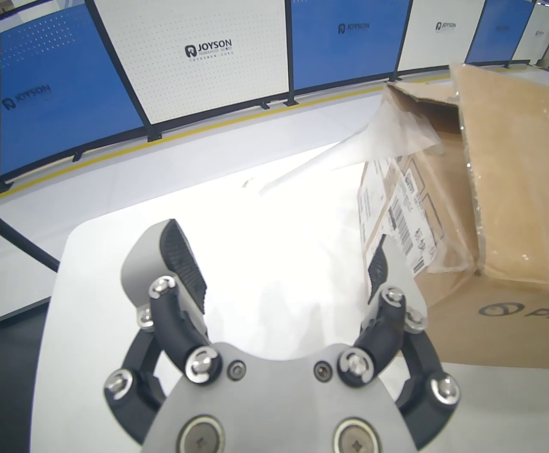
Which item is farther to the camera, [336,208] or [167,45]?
[167,45]

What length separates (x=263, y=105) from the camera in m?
2.15

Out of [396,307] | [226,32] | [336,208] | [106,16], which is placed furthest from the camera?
[226,32]

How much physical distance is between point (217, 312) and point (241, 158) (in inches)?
58.71

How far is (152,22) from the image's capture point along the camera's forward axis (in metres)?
1.39

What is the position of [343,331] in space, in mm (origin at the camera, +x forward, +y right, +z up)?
(213, 66, -112)

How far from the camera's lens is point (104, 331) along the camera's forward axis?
22.6 cm

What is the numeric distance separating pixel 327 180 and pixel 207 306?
0.28 metres

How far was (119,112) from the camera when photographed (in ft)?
5.54

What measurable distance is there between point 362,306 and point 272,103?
7.944ft

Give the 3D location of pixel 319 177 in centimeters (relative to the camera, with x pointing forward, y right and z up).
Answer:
(37.7, 7.2, 8.9)

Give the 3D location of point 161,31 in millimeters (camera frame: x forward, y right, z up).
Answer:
(1451, -921, 1485)

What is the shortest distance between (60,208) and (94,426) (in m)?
1.81

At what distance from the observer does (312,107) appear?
2.11 m

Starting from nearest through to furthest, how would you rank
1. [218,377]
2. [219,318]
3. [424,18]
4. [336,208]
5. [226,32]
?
[218,377] → [219,318] → [336,208] → [226,32] → [424,18]

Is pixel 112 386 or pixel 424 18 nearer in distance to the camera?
pixel 112 386

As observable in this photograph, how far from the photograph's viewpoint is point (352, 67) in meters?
2.18

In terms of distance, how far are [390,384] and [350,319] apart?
0.213 ft

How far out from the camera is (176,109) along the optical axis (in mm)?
1858

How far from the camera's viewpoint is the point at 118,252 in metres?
0.30

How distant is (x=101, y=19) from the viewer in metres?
1.26

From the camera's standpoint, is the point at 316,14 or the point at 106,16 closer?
the point at 106,16

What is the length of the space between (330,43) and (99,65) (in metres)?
2.02
